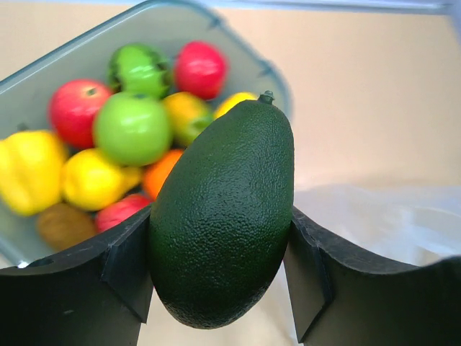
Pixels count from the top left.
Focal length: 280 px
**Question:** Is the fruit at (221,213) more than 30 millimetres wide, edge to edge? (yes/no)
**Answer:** yes

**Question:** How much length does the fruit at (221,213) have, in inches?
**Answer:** 3.5

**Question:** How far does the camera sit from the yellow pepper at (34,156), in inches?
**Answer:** 11.3

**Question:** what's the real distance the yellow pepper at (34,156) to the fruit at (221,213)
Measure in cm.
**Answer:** 27.8

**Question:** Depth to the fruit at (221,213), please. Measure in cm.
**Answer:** 9.8

